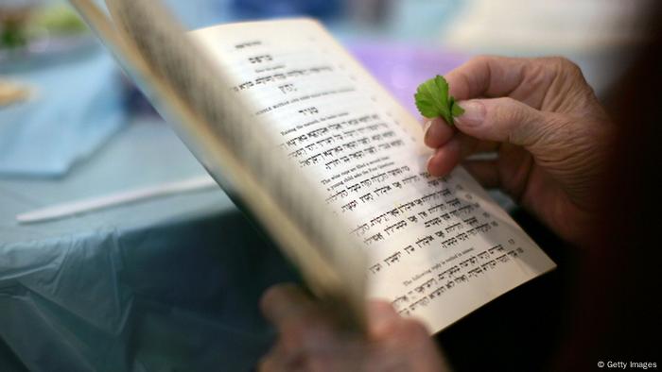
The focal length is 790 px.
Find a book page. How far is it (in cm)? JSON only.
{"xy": [375, 173], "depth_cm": 40.2}
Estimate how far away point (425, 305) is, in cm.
36.5
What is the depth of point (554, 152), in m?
0.406
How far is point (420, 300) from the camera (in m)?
0.365
